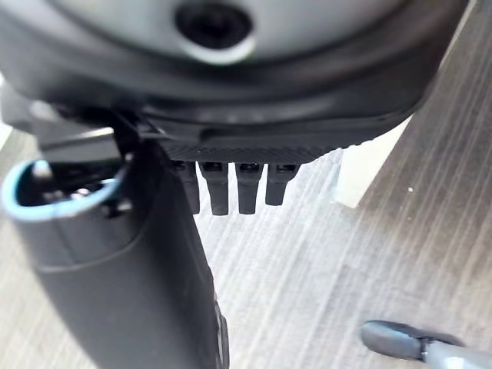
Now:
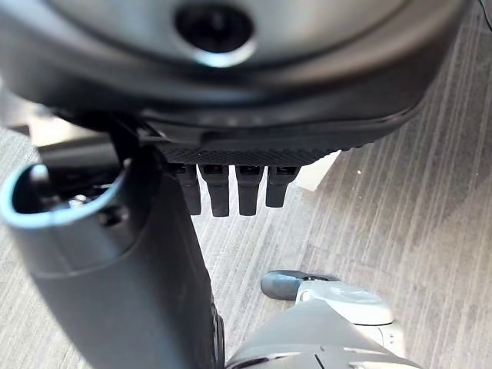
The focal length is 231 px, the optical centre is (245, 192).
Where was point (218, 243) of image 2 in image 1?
[253, 253]
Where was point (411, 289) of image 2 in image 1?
[465, 328]
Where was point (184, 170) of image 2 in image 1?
on the gripper
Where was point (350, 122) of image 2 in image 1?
on the gripper
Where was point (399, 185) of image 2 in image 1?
[460, 207]
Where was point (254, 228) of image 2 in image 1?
[287, 242]
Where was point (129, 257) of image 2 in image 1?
on the gripper
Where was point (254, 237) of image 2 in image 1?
[288, 251]
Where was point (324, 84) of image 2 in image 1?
on the gripper
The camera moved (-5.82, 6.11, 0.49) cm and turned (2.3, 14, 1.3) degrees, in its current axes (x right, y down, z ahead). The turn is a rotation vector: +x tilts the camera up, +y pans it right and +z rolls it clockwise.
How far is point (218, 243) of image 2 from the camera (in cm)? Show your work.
In image 1: (253, 253)
Lens distortion: small
With the camera's turn undone = (253, 253) rotated by (-2.3, -14, -1.3) degrees = (197, 265)
Disparity in y = 265 - 243 = 22 px
Pixels from centre = 265 - 192 = 73 px
Depth = (focal length * move down - pixels from centre * move ahead) / disparity = (231 * 6.11 - 73 * 0.49) / 22 = (1411.41 - 35.77) / 22 = 1375.64 / 22 = 62.5 cm
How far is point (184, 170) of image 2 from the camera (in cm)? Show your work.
In image 1: it moves with the camera, so can't triangulate
Depth ~ 10.9 cm
